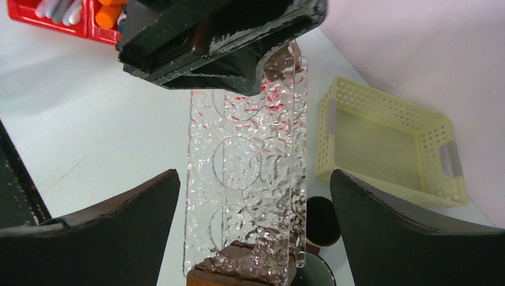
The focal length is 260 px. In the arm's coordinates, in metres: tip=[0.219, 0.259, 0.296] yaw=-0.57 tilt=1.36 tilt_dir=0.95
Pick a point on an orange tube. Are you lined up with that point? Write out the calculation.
Orange tube: pixel (108, 15)
Where the gripper would land if it went straight down: (249, 179)
Error right in the image ≈ -0.207 m
Error up in the image ≈ 0.340 m
Image right, in the arm's axes = (cos(yaw), sin(yaw)) = (cos(-0.57), sin(-0.57)) = (0.842, -0.540)
Image up, in the arm's axes = (-sin(yaw), cos(yaw)) = (0.540, 0.842)
Move = error right × image right + error up × image up = -0.207 × (0.842, -0.540) + 0.340 × (0.540, 0.842) = (0.009, 0.398) m
New position = tip + move = (0.219, 0.259) + (0.009, 0.398) = (0.228, 0.657) m
Length of the move = √(0.009² + 0.398²) = 0.398 m
Lined up (within 0.02 m)? 0.398 ≥ 0.02, so no
